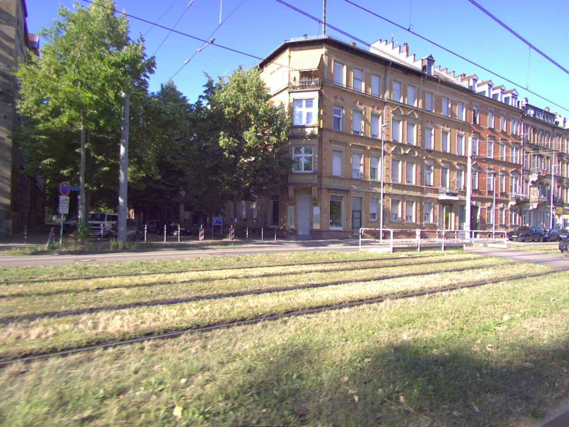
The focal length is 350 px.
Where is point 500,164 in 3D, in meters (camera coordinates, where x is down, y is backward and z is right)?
(-5.83, -45.28, 27.00)

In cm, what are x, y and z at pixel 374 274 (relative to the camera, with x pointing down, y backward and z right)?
(142, -868, 219)

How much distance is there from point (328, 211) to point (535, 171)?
35.4 m

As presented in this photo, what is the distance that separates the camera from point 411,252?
585 inches

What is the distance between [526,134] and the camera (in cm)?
4887

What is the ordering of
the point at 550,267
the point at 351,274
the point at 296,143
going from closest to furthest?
1. the point at 351,274
2. the point at 550,267
3. the point at 296,143

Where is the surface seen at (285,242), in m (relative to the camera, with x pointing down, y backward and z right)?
(1.86, -23.19, 0.06)

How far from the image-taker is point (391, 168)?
112ft

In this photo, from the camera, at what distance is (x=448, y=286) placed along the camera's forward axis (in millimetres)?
7252

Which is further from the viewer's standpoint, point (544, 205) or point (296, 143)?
point (544, 205)

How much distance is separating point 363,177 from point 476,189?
18334 millimetres

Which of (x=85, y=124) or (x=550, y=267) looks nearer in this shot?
(x=550, y=267)

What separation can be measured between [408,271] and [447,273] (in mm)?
916

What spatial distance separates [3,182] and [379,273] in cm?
2738

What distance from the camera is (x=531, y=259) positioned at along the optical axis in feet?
43.7

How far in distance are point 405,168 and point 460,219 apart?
10802mm

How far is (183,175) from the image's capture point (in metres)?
38.0

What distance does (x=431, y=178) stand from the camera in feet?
123

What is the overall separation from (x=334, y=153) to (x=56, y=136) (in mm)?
20502

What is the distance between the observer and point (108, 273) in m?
8.08

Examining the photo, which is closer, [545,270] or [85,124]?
[545,270]

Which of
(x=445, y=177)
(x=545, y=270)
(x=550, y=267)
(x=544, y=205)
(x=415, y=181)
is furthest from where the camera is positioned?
(x=544, y=205)

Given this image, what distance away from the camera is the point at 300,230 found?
29741 mm
